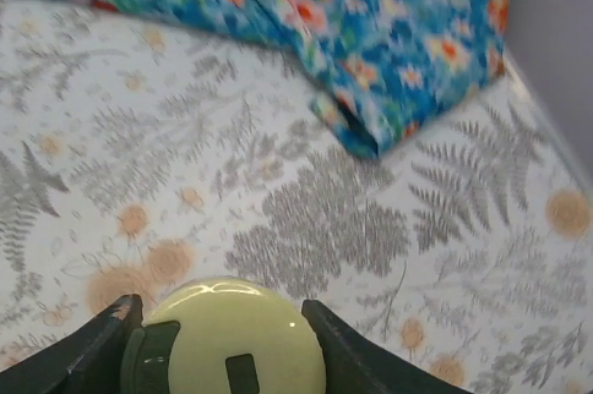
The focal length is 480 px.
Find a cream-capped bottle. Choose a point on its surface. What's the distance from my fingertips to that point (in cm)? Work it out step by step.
Where the fingertips would meet: pixel (221, 311), depth ≈ 14.9 cm
Cream-capped bottle: pixel (233, 377), depth ≈ 10.8 cm
Forward = object depth − fingertip depth = 10.8 − 14.9 = -4.1 cm
Right of the fingertips ≈ 0.3 cm
Down from the fingertips ≈ 1.0 cm
Distance = √(forward² + right² + down²) = √((-4.1)² + 0.3² + 1.0²) = 4.2 cm
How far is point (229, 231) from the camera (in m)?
0.35
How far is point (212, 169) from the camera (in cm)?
35.6
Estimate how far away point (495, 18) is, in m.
0.39
